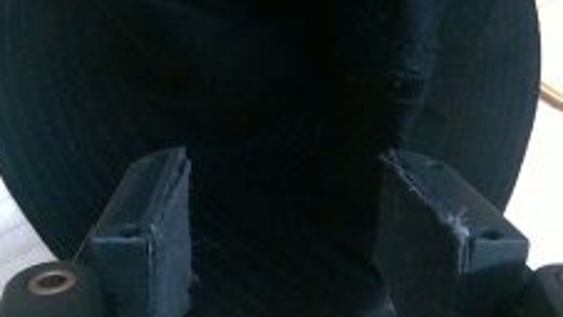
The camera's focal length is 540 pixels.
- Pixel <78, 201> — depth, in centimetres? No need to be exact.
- It's about 21 centimetres away.
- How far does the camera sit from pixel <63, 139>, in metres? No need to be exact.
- Pixel <63, 139> sits about 0.21 metres away.
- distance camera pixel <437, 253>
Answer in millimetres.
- Estimated at 83 millimetres.
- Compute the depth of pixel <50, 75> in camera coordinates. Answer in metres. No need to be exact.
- It's about 0.22 metres away.
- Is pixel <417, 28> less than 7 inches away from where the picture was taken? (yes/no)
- yes
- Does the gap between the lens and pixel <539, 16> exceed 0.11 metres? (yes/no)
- yes
